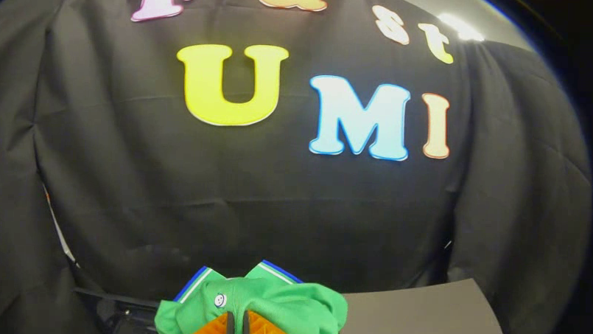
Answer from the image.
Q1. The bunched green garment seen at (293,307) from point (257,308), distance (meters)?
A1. 0.023 m

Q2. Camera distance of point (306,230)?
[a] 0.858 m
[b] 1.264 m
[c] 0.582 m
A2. a

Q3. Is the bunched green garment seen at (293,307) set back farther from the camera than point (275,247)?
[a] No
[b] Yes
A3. a

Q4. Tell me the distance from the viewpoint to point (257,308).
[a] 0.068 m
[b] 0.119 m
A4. b

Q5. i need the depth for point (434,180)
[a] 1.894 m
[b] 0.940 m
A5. b

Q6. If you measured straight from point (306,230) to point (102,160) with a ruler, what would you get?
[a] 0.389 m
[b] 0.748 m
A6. b

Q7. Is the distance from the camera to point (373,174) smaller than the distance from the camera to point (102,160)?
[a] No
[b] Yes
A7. a

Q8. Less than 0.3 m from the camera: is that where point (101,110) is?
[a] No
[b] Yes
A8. a

